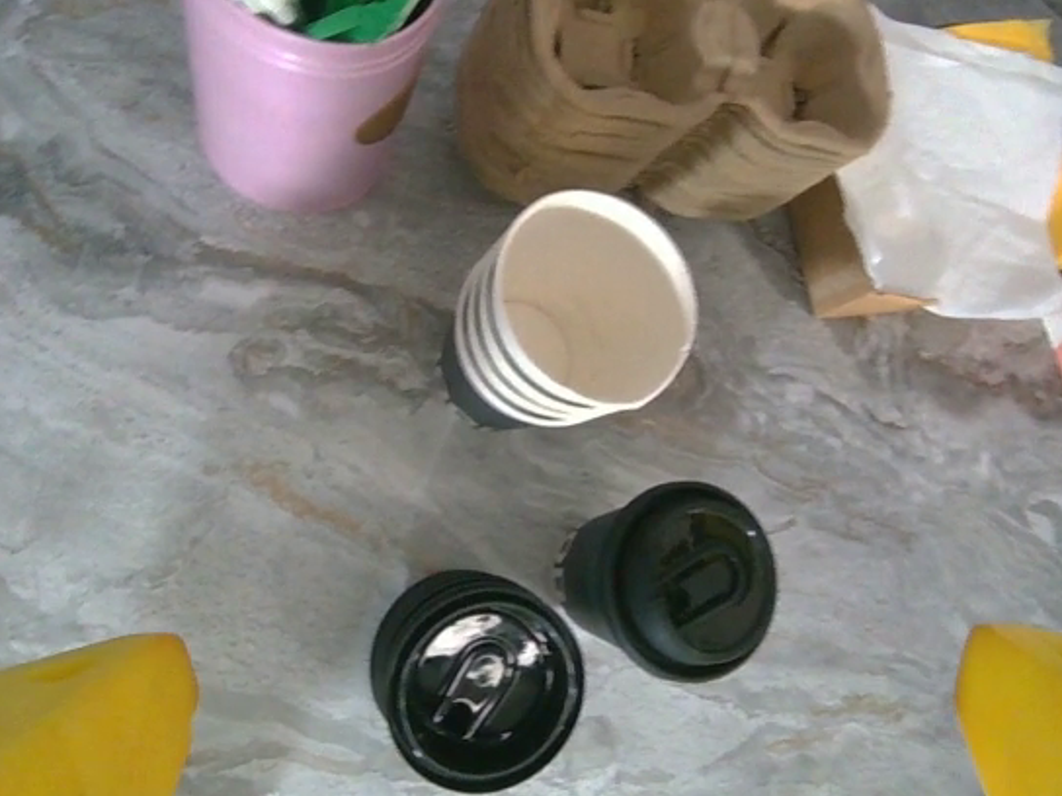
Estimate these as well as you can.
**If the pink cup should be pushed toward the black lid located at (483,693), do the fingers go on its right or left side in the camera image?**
Left

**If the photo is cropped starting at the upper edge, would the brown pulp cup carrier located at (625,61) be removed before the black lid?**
Yes

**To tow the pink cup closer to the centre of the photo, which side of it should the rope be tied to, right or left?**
Right

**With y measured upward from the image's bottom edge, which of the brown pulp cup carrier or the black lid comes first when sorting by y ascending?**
The black lid

